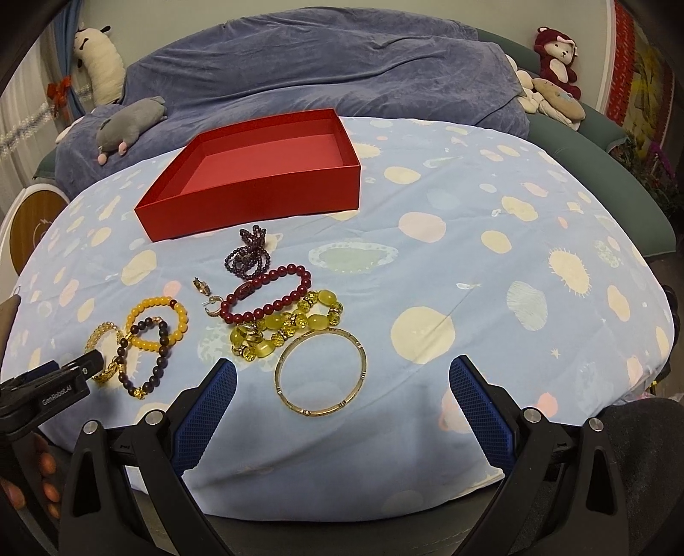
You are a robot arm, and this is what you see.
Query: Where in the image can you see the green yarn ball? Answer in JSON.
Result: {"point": null}
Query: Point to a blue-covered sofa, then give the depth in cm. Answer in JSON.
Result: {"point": [321, 69], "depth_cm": 93.6}
